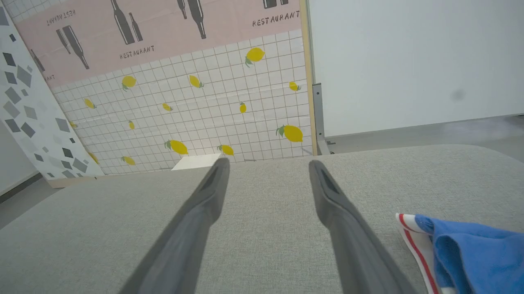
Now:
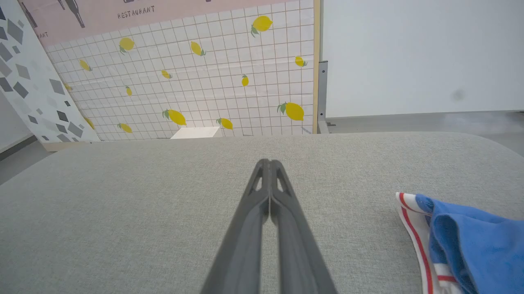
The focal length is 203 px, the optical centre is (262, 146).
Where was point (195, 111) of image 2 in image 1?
[196, 140]
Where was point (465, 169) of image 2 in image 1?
[465, 183]
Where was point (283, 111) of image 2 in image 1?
[282, 134]
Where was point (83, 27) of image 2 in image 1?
[88, 68]
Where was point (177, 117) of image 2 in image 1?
[178, 147]
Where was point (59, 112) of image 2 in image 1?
[64, 149]
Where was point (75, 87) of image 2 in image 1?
[80, 125]
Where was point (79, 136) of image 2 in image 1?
[84, 171]
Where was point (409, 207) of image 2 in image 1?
[410, 228]
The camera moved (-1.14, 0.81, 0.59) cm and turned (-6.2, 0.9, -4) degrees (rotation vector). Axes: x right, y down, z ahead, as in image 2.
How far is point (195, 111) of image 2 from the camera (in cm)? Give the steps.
Match in image 1: (196, 140)
Lens distortion: small
Without the rotation = (196, 140) rotated by (6.2, -0.9, 4) degrees = (193, 113)
Parallax in x = 193 - 195 = -2 px, too small to triangulate
Depth ≈ 100.0 cm
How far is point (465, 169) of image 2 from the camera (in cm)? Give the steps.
Match in image 1: (465, 183)
Lens distortion: too large to triangulate
Depth ≈ 28.8 cm
